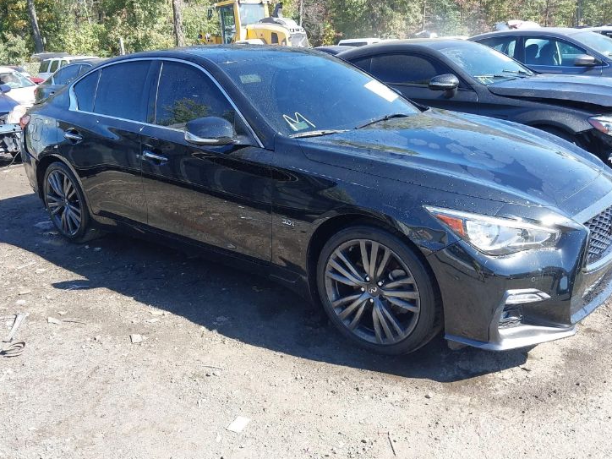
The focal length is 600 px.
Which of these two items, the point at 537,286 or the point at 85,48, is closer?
the point at 537,286

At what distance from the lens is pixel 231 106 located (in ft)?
12.8

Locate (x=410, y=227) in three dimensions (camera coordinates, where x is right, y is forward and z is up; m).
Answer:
(0.54, 3.07, 0.01)

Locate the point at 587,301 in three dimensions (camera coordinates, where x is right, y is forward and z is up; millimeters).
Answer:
(1508, 3200, -385)

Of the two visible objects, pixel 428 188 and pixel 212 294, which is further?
pixel 212 294

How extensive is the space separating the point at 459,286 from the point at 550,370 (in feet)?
2.64

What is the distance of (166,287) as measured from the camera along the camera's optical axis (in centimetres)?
451

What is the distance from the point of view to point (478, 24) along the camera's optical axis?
48.0 meters

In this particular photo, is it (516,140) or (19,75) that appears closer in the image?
(516,140)

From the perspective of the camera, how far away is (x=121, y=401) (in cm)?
315

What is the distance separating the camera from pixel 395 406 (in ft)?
9.90

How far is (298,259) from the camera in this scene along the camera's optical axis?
11.9 feet

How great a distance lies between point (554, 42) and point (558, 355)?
21.0 ft

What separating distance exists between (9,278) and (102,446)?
8.39 ft

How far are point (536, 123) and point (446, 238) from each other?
337cm

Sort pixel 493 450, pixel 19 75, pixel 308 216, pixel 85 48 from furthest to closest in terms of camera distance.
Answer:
pixel 85 48
pixel 19 75
pixel 308 216
pixel 493 450

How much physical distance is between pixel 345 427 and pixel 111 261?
2.95 meters

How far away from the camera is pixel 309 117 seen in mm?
3913

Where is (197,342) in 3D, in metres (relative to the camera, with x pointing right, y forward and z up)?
(-0.67, 3.70, -0.70)

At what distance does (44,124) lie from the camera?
5422 millimetres

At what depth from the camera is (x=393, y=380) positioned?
323cm

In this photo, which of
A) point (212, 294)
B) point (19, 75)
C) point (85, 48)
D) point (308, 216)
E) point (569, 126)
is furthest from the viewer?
point (85, 48)

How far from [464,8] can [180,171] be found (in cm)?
4718
